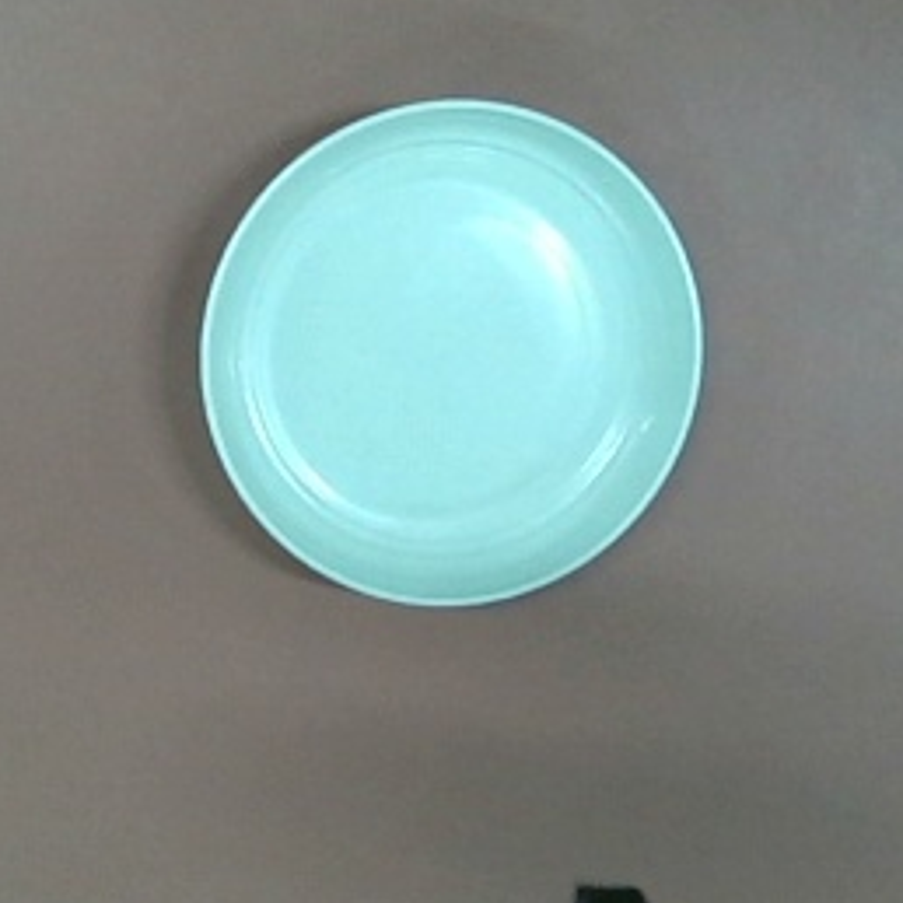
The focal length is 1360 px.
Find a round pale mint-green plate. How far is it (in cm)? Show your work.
Pixel: (456, 309)
Opposite edges: (453, 103), (453, 603)
Size in the image = 603 - 103 = 500 px
Actual size ≈ 19.8 cm
Depth = focal length · actual size / size in the image = 1360 · 19.8 / 500 = 53.9 cm
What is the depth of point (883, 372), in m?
0.567
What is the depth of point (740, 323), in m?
0.559
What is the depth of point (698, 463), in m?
0.567
